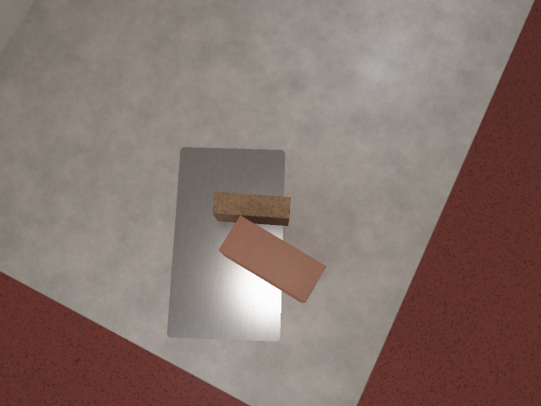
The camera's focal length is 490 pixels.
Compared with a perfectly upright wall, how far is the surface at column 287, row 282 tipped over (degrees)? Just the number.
90
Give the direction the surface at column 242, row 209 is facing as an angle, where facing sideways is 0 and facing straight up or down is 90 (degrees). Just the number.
90
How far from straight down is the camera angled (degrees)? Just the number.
12
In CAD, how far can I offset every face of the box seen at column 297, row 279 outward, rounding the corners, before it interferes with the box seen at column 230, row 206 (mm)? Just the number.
6
